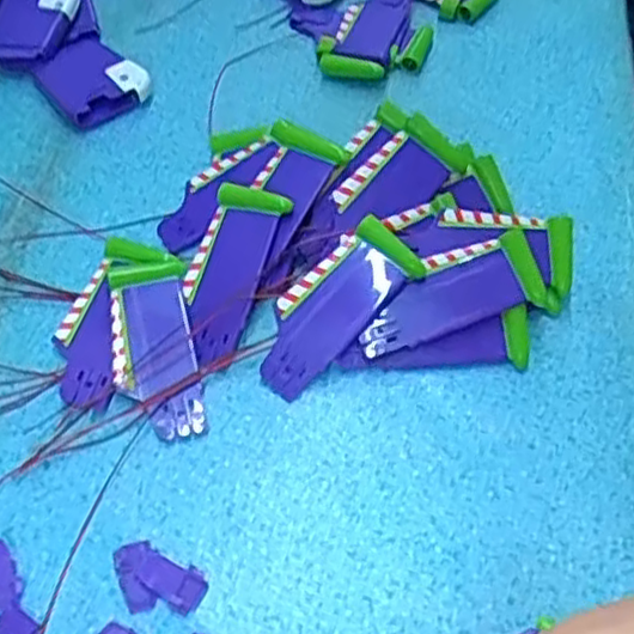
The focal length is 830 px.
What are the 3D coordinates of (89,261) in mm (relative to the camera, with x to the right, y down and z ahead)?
(-115, -28, 420)

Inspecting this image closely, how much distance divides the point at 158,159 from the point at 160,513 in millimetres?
204

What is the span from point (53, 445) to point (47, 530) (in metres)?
0.037

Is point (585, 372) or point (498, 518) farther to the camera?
point (585, 372)

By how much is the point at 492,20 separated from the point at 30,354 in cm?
35.0

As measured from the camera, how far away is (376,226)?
38.2 centimetres

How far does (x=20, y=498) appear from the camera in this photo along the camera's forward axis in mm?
352

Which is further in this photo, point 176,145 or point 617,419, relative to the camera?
point 176,145

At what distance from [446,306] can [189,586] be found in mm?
166

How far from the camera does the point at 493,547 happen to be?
0.342m

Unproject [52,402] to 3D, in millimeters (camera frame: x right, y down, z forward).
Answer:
(-119, 38, 373)

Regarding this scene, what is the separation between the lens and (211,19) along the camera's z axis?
523 millimetres

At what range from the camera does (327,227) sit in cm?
40.2

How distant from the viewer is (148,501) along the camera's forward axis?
352 millimetres

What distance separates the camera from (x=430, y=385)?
38.2 cm

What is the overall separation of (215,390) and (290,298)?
0.054m

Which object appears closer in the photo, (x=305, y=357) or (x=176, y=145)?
(x=305, y=357)

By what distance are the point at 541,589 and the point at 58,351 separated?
0.240 metres

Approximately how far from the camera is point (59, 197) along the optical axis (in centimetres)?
44.3

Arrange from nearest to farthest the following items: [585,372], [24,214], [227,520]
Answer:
[227,520] → [585,372] → [24,214]

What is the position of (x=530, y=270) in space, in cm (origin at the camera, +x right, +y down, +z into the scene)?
(10.1, -2.2, 38.7)

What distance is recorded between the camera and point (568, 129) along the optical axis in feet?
1.550

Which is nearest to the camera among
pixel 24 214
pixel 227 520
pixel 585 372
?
pixel 227 520
